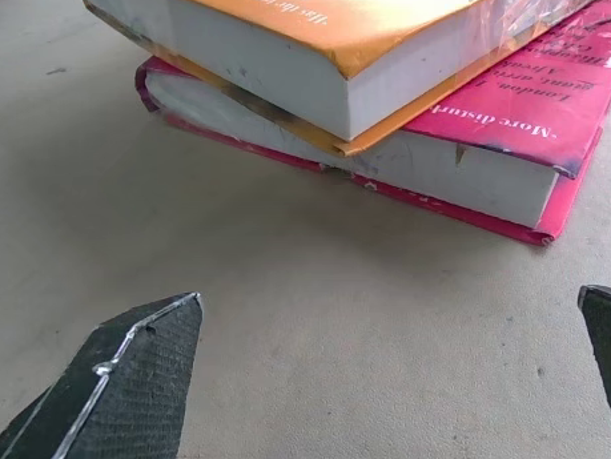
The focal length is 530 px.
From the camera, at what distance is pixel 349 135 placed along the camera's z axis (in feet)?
0.463

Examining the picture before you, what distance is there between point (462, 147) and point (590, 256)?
53 millimetres

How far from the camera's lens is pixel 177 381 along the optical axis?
0.089m

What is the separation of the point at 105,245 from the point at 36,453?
0.123 m

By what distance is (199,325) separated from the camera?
0.333 ft

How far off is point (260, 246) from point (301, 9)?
71mm

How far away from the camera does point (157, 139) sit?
21.6cm

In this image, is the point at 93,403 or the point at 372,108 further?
the point at 372,108

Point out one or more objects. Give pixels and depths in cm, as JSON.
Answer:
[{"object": "pink book", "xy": [550, 88], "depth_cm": 16.2}]

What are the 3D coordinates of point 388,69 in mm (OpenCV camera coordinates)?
(21, -41, 134)

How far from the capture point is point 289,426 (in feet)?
0.413

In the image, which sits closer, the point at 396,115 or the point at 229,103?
the point at 396,115

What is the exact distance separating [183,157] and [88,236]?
0.156 feet

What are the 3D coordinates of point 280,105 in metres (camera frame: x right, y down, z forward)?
(-0.007, -0.036, 0.157)

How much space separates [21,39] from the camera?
0.291 meters

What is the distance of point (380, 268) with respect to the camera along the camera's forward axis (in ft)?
0.518

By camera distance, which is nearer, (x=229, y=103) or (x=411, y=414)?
(x=411, y=414)

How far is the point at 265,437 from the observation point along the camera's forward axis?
125mm
